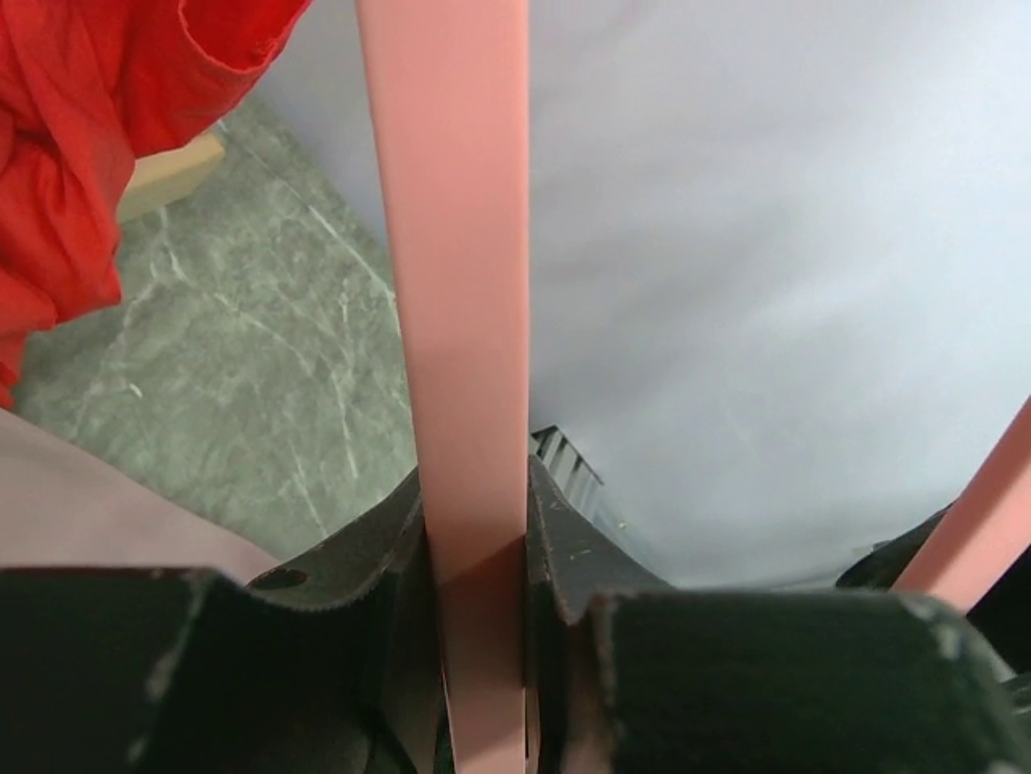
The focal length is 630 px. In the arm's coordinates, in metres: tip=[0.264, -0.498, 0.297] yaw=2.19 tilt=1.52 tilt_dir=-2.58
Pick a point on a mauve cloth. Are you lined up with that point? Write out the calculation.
Mauve cloth: at (70, 508)
Spot straight below the gripper: (74, 644)
Error right in the image ~ -0.032 m
Error up in the image ~ 0.052 m
Image right, in the arm's axes = (cos(yaw), sin(yaw)) = (cos(2.19), sin(2.19)) = (-0.580, 0.814)
Image up, in the arm's axes = (-sin(yaw), cos(yaw)) = (-0.814, -0.580)
Move = error right * image right + error up * image up = -0.032 * (-0.580, 0.814) + 0.052 * (-0.814, -0.580) = (-0.024, -0.056) m
New position = tip + move = (0.264, -0.498) + (-0.024, -0.056) = (0.240, -0.554) m
Length of the move = sqrt((-0.024)**2 + (-0.056)**2) = 0.061 m
Lined up (within 0.02 m)? 0.061 >= 0.02, so no
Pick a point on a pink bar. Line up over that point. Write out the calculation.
Pink bar: at (445, 60)
Spot straight below the gripper: (74, 644)
Error right in the image ~ -0.077 m (measured in the arm's xy plane; from this camera angle, the point appears right of the landing spot)
Error up in the image ~ -0.011 m (measured in the arm's xy plane; from this camera angle, the point appears above the landing spot)
Image right, in the arm's axes = (cos(yaw), sin(yaw)) = (cos(2.19), sin(2.19)) = (-0.580, 0.814)
Image up, in the arm's axes = (-sin(yaw), cos(yaw)) = (-0.814, -0.580)
Move = error right * image right + error up * image up = -0.077 * (-0.580, 0.814) + (-0.011) * (-0.814, -0.580) = (0.054, -0.056) m
New position = tip + move = (0.264, -0.498) + (0.054, -0.056) = (0.318, -0.554) m
Length of the move = sqrt(0.054**2 + (-0.056)**2) = 0.078 m
Lined up before the move (within 0.02 m)? 0.078 >= 0.02, so no
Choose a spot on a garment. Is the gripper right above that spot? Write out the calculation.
Garment: at (108, 81)
Spot straight below the gripper: (74, 644)
Error right in the image ~ -0.107 m (measured in the arm's xy plane; from this camera angle, the point appears right of the landing spot)
Error up in the image ~ 0.195 m
Image right, in the arm's axes = (cos(yaw), sin(yaw)) = (cos(2.19), sin(2.19)) = (-0.580, 0.814)
Image up, in the arm's axes = (-sin(yaw), cos(yaw)) = (-0.814, -0.580)
Move = error right * image right + error up * image up = -0.107 * (-0.580, 0.814) + 0.195 * (-0.814, -0.580) = (-0.097, -0.200) m
New position = tip + move = (0.264, -0.498) + (-0.097, -0.200) = (0.167, -0.698) m
Length of the move = sqrt((-0.097)**2 + (-0.200)**2) = 0.222 m
Lined up (within 0.02 m)? 0.222 >= 0.02, so no
